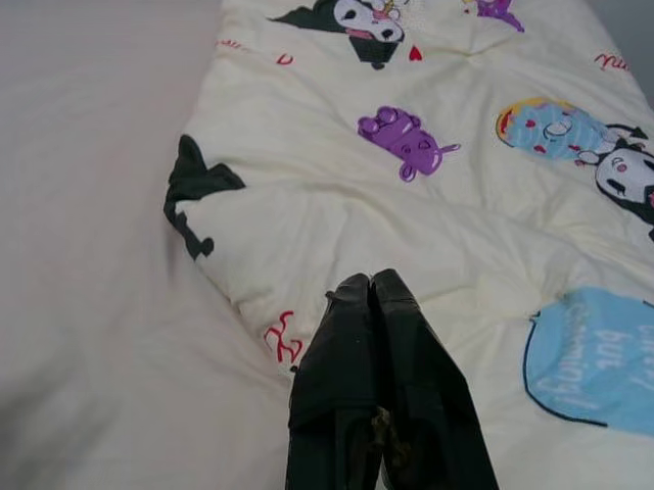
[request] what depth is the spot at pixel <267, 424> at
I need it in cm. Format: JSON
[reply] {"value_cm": 32.6}
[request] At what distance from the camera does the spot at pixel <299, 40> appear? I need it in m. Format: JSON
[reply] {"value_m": 0.584}
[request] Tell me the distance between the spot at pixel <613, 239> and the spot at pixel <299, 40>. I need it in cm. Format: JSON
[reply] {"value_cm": 46.2}
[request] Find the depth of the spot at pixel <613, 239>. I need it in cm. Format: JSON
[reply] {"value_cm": 39.0}
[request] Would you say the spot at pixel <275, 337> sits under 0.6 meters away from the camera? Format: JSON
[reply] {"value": true}
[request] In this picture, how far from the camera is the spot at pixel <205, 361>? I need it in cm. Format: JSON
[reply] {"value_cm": 35.5}
